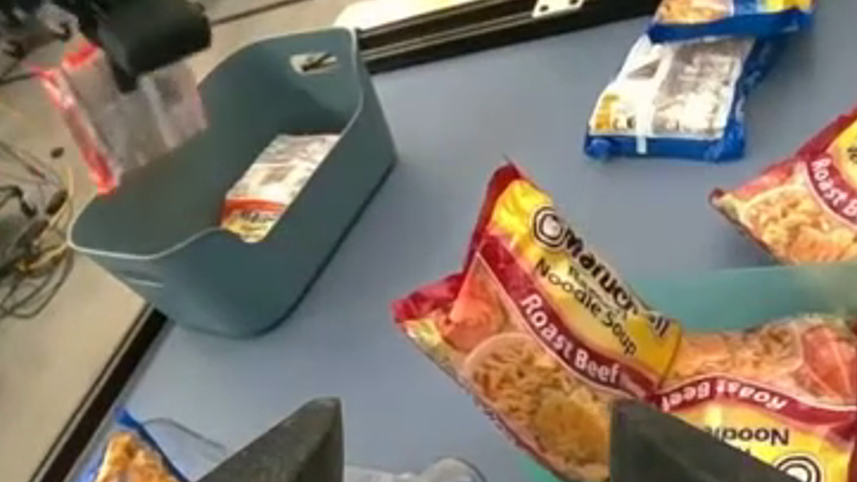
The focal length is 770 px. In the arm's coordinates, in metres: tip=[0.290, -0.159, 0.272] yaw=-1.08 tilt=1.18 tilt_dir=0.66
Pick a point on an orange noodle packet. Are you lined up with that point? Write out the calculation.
Orange noodle packet: pixel (772, 383)
Going straight down, the gripper lands: below the picture
Error right in the picture ≈ 0.078 m
Error up in the picture ≈ 0.166 m
Picture right, in the arm's axes = (cos(yaw), sin(yaw)) = (cos(-1.08), sin(-1.08)) = (0.471, -0.882)
Picture up, in the arm's axes = (-sin(yaw), cos(yaw)) = (0.882, 0.471)
Move = error right · picture right + error up · picture up = 0.078 · (0.471, -0.882) + 0.166 · (0.882, 0.471) = (0.183, 0.009) m
Goal = tip + move = (0.290, -0.159) + (0.183, 0.009) = (0.473, -0.150) m
Distance to move = √(0.183² + 0.009²) = 0.183 m
Lined up (within 0.02 m)? 0.183 ≥ 0.02, so no
